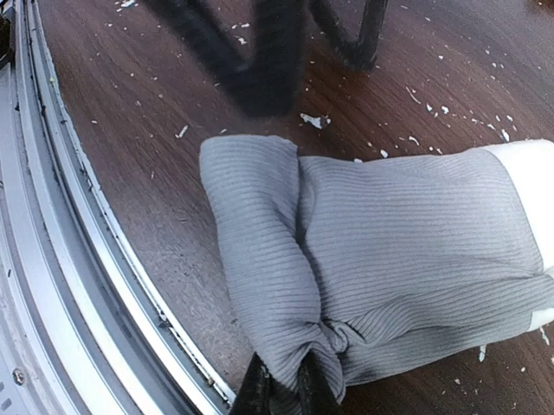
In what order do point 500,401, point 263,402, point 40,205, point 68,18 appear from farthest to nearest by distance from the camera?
point 68,18, point 40,205, point 500,401, point 263,402

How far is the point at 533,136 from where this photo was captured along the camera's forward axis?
12.5 cm

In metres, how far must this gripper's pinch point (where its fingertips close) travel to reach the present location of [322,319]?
0.02

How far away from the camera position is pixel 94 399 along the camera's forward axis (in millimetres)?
101

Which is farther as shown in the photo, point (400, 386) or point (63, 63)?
point (63, 63)

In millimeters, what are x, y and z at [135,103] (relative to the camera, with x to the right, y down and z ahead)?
(-84, -59, 149)

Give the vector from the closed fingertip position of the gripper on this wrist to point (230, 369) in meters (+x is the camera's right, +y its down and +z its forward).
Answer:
(-0.022, 0.011, 0.012)

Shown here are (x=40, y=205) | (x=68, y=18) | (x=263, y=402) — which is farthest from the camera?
(x=68, y=18)

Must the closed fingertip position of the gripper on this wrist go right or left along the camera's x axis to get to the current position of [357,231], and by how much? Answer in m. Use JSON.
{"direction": "right", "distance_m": 0.026}

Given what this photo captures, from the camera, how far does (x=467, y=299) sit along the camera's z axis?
0.310 feet

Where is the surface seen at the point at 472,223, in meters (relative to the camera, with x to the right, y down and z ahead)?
(0.076, 0.007, 0.100)

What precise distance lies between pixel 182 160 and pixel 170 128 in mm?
22

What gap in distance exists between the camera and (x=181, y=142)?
13.8 cm

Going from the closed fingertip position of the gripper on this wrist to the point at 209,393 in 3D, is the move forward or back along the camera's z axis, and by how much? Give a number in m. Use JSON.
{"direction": "forward", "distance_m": 0.027}

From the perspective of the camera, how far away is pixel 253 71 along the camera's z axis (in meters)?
0.07

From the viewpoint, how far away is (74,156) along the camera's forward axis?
16.6cm

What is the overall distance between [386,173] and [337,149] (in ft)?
0.09

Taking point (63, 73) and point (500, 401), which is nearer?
point (500, 401)

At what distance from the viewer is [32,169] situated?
0.14 metres

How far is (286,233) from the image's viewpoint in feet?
0.30

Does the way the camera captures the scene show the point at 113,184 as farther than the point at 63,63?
No

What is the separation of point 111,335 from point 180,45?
0.17m

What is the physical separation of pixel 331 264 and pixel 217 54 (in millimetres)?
75

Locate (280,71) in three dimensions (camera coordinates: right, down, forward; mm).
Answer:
(0, -32, 65)

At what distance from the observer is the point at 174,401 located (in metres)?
0.11

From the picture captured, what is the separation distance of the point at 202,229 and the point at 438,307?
10.1cm

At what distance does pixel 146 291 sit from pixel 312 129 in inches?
4.62
